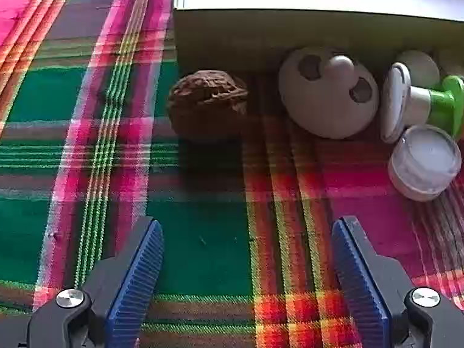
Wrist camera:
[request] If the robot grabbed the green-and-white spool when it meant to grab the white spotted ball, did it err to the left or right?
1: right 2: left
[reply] 1: right
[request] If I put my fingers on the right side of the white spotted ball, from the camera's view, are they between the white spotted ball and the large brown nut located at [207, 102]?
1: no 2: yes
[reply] 1: no
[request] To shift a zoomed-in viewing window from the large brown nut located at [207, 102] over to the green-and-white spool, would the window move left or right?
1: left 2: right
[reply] 2: right
